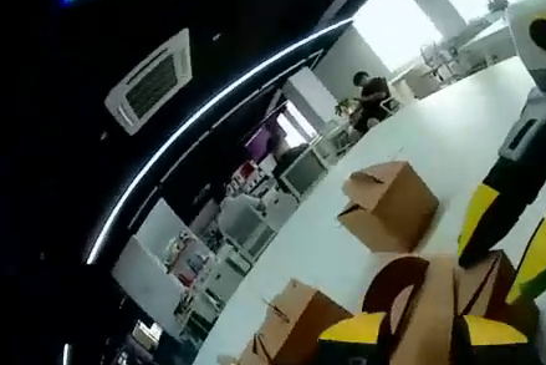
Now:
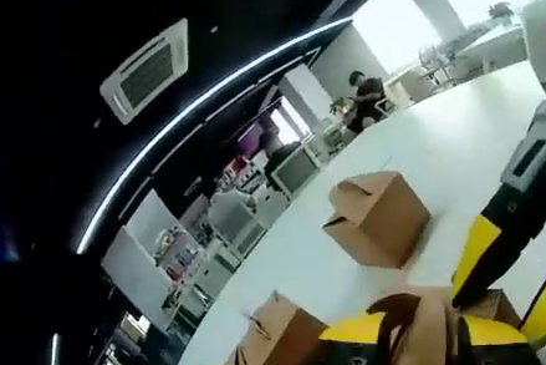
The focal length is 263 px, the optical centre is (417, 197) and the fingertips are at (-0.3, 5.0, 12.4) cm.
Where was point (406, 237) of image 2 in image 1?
[415, 223]
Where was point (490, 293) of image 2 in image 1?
[492, 254]
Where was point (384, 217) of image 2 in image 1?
[395, 203]
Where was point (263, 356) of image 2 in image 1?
[281, 338]
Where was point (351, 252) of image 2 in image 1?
[363, 239]
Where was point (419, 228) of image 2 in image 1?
[428, 216]
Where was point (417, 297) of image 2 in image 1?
[426, 261]
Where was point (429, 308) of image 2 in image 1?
[438, 271]
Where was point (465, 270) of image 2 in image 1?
[469, 231]
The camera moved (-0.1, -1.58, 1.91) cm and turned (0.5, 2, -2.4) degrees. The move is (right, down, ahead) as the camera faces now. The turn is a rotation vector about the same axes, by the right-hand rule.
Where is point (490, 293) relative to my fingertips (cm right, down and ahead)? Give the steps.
Same point in image 1: (492, 254)
Lens distortion: too large to triangulate
Estimated depth ≈ 13.0 cm
Right of the camera ≈ 3.9 cm
Down from the camera ≈ 5.1 cm
Offset = (right, down, depth) - fingertips = (3.9, 5.1, 13.0) - (-0.3, 5.0, 12.4) = (4.2, 0.1, 0.6) cm
Would closing now pinch that exact spot? maybe
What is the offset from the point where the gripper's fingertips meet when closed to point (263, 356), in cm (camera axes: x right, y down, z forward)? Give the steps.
Same point in image 1: (281, 338)
Lens distortion: too large to triangulate
Estimated depth ≈ 18.9 cm
Right of the camera ≈ -15.1 cm
Down from the camera ≈ 15.6 cm
Offset = (right, down, depth) - fingertips = (-15.1, 15.6, 18.9) - (-0.3, 5.0, 12.4) = (-14.8, 10.6, 6.5) cm
Would closing now pinch that exact spot? no
